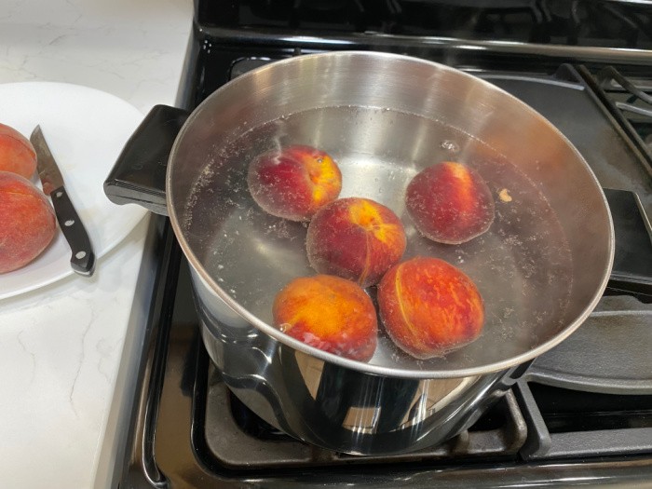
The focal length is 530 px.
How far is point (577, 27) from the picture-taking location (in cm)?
77

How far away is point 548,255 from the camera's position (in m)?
0.51

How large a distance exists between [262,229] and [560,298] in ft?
0.90

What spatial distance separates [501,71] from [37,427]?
716 mm

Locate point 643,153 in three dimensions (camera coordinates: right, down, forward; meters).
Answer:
(0.39, -0.11, 0.65)

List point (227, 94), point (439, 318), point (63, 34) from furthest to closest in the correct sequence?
1. point (63, 34)
2. point (227, 94)
3. point (439, 318)

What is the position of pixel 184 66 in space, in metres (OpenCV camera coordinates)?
(-0.19, -0.24, 0.71)

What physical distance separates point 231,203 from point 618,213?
15.3 inches

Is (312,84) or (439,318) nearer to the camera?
(439,318)

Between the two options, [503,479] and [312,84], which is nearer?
[503,479]

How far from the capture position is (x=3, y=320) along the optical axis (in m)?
0.45

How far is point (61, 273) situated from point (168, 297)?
9 cm

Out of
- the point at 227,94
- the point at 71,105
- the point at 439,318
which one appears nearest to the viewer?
the point at 439,318

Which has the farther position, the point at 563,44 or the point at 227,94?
the point at 563,44

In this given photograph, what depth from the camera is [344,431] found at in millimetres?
386

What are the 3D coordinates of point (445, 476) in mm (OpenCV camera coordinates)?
(95, 185, 424)

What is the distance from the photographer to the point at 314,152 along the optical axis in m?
0.53

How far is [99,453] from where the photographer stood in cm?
39

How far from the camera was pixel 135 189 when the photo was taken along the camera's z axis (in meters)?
0.42

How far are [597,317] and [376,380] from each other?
294 millimetres

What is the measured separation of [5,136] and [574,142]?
0.65m

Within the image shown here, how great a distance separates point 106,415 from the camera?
1.32ft

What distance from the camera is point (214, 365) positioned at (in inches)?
17.9
